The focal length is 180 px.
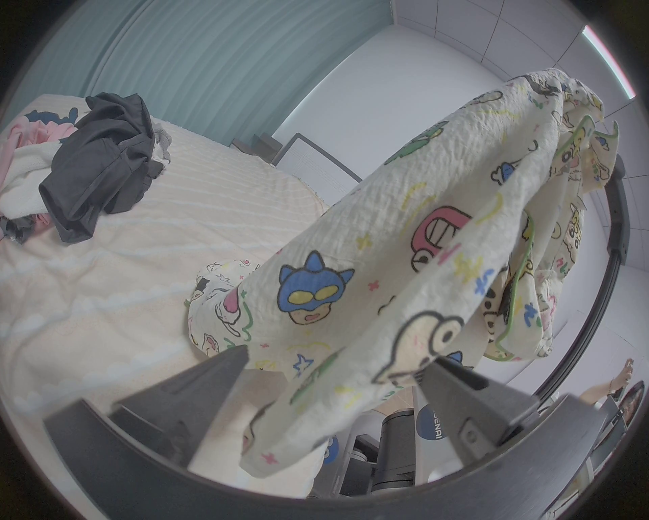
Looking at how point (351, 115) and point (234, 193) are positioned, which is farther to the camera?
point (351, 115)

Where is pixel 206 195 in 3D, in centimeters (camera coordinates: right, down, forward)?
(-33.4, -18.2, 42.5)

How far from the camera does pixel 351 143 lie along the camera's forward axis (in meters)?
1.409

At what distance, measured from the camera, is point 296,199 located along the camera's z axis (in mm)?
1097

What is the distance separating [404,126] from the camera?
4.029ft

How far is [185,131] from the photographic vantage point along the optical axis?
27.75 inches

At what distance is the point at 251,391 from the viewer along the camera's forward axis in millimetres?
171

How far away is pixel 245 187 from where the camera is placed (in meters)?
0.692

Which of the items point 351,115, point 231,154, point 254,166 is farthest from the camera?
point 351,115

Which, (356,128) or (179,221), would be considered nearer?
(179,221)

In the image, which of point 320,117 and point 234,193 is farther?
point 320,117

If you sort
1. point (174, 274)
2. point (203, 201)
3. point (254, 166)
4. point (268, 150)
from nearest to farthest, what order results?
point (174, 274) → point (203, 201) → point (254, 166) → point (268, 150)

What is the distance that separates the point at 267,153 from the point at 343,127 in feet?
2.640

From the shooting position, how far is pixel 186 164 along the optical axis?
0.462 m

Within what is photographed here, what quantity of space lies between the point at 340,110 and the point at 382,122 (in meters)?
0.440

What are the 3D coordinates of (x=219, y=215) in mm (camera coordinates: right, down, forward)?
(-268, -114, 405)

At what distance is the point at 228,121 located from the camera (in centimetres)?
117.7

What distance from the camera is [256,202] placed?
645mm

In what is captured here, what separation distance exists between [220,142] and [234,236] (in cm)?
157.1

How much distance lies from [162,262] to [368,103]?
1962 millimetres

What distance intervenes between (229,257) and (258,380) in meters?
0.235

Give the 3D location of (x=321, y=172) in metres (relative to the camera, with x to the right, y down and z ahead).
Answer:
(-0.016, -0.807, 1.517)

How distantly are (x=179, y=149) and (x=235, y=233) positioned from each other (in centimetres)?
53.1
